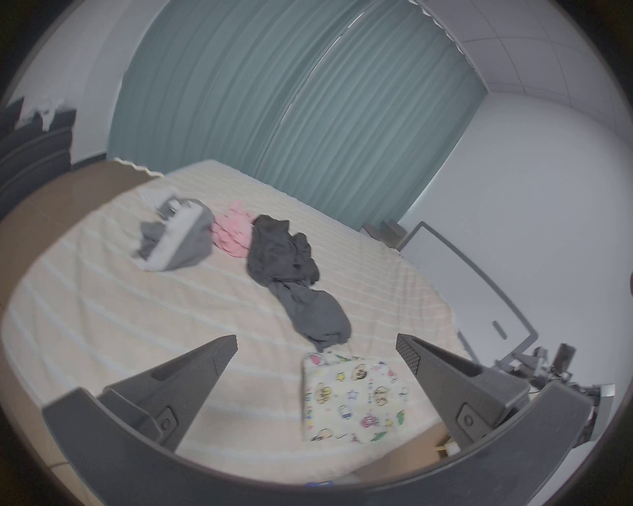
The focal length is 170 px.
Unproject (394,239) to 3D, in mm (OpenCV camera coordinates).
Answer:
(885, -150, 1843)

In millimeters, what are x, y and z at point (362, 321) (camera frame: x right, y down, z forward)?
(166, 242, 575)

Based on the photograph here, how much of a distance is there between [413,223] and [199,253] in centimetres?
198.3

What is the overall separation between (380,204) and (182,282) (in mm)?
1939

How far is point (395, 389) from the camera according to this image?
0.33 m

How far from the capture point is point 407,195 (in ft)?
5.93

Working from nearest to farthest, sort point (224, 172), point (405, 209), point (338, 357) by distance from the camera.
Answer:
point (338, 357) → point (224, 172) → point (405, 209)

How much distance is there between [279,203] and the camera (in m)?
1.06

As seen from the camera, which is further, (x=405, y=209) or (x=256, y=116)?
(x=405, y=209)

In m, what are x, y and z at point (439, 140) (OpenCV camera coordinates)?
(1.350, -1.241, 1.405)

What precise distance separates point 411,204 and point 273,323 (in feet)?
6.86

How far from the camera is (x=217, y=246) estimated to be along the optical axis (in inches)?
18.93

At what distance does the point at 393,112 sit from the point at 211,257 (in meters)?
1.85

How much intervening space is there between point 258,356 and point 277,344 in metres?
0.06

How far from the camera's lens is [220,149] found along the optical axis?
1.21m

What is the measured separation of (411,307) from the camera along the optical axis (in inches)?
34.21

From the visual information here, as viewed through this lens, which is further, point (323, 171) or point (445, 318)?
point (323, 171)

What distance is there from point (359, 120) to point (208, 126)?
4.251 feet

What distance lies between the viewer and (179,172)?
677 millimetres

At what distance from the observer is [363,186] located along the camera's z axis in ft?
5.50

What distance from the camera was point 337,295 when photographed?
62.7 centimetres

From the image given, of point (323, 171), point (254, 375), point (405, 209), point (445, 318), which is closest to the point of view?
point (254, 375)

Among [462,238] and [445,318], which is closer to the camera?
[445,318]
